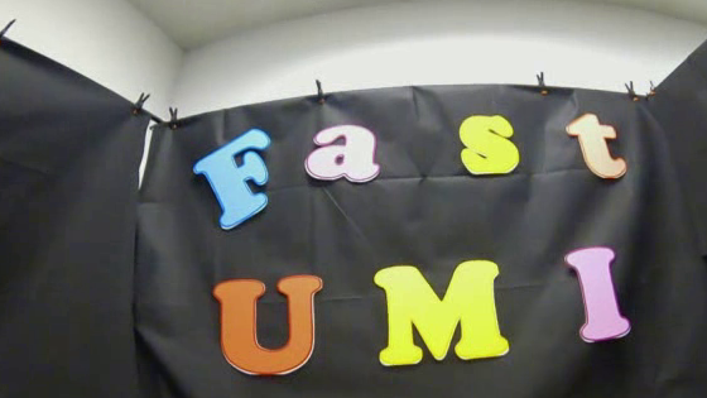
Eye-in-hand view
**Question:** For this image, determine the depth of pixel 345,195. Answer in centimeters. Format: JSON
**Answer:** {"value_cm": 118.1}

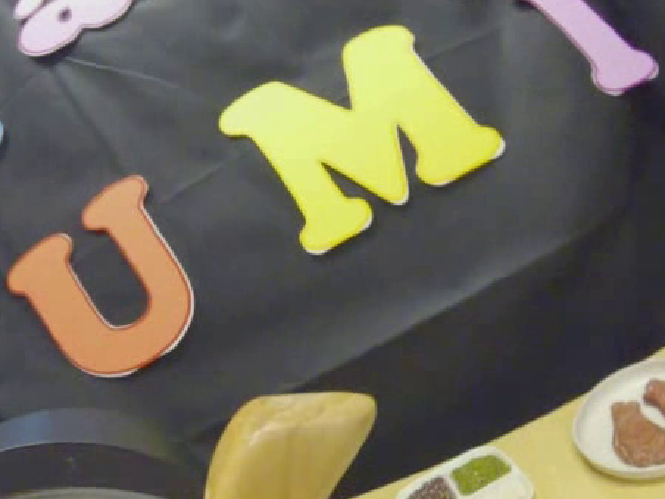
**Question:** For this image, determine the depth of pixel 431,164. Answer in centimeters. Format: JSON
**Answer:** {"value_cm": 71.3}

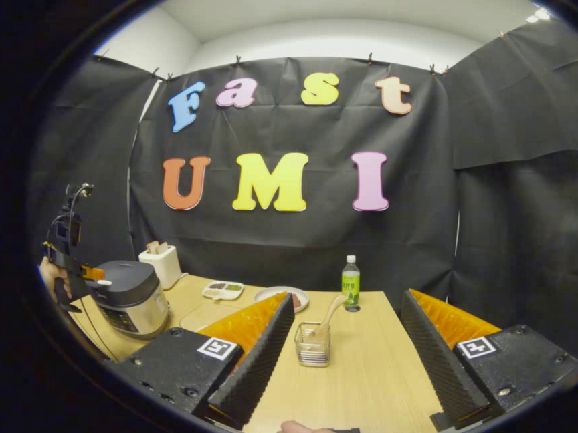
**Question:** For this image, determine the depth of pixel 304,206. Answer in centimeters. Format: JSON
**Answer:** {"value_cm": 97.7}

